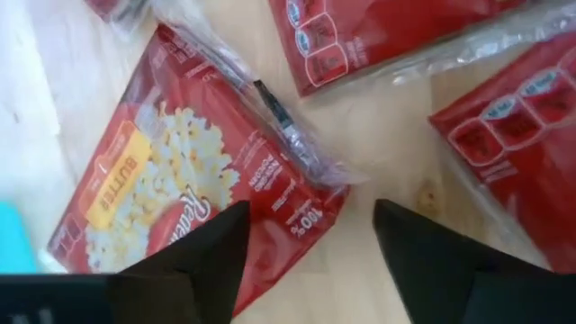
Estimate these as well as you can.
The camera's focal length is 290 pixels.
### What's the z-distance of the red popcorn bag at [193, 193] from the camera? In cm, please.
11.5 cm

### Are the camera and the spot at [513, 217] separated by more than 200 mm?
No

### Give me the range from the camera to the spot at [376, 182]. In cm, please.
9.9 cm

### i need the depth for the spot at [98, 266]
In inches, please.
5.8 in

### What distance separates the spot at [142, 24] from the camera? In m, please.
0.120 m

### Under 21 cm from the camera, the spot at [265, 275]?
Yes

